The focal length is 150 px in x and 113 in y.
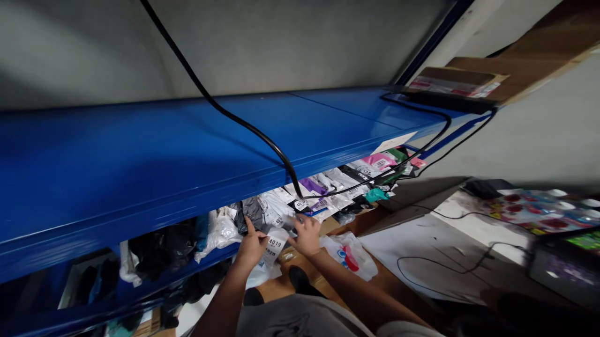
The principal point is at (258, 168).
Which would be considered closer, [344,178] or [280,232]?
[280,232]

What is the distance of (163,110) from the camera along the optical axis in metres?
0.322

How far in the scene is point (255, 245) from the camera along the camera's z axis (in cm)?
37.8

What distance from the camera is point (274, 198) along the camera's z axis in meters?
0.537

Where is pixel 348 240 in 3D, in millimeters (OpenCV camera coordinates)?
(798, 857, 1318)

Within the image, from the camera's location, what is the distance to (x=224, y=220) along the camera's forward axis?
0.471 metres

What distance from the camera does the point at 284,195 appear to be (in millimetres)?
543

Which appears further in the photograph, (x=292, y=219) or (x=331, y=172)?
(x=331, y=172)

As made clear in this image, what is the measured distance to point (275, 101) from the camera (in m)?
0.405

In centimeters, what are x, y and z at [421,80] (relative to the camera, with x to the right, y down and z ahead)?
(54.3, -38.8, 49.6)

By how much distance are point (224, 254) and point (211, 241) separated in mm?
97

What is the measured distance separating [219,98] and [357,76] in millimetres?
641

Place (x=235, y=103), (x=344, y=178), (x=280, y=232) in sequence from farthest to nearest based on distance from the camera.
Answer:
(x=344, y=178), (x=280, y=232), (x=235, y=103)

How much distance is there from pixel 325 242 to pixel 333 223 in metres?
0.402

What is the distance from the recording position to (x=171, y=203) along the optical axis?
0.426ft

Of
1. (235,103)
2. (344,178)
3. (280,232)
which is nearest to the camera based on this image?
(235,103)

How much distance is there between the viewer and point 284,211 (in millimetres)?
502

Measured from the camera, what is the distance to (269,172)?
16.6cm

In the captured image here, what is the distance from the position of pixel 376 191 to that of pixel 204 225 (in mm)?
989

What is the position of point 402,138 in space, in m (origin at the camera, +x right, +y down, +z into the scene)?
(0.270, -0.073, 0.279)

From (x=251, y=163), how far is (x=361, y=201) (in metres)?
0.912

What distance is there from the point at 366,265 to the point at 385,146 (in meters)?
1.596
